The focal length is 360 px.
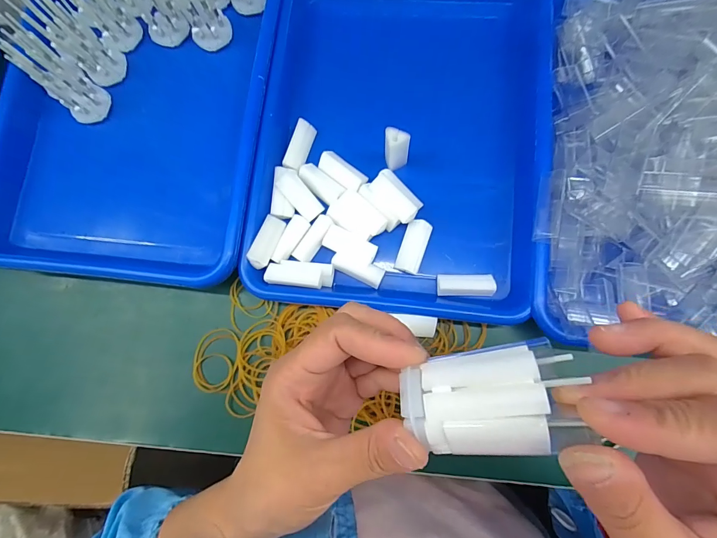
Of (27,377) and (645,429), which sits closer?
(645,429)

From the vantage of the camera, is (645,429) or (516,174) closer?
(645,429)

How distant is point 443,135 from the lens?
35.7cm

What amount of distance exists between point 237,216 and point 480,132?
0.238m

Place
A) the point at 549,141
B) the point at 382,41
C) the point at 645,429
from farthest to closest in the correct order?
the point at 382,41
the point at 549,141
the point at 645,429

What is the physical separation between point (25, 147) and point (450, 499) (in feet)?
1.642

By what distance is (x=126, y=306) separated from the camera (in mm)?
337

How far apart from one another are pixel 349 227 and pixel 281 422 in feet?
0.598

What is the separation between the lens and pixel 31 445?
45.9 centimetres

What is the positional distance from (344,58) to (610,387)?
0.354 m

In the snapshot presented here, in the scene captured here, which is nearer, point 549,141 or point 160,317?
point 549,141

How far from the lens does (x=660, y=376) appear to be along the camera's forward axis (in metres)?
0.124

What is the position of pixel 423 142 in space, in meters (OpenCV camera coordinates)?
(0.065, -0.128, 0.362)

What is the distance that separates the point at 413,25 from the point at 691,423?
1.266 feet

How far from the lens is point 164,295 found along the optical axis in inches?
13.17

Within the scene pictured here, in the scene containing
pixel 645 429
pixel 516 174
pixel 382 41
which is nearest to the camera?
pixel 645 429

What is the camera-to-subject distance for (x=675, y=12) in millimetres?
263

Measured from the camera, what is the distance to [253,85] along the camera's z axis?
0.319 m

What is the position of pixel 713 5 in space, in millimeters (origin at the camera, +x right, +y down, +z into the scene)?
(249, -185, 252)

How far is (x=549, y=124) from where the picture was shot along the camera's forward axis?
0.294 m

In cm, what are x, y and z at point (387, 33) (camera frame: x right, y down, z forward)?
(2.9, -23.6, 35.9)

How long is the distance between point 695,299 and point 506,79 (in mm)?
236

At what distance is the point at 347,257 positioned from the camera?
0.998 feet
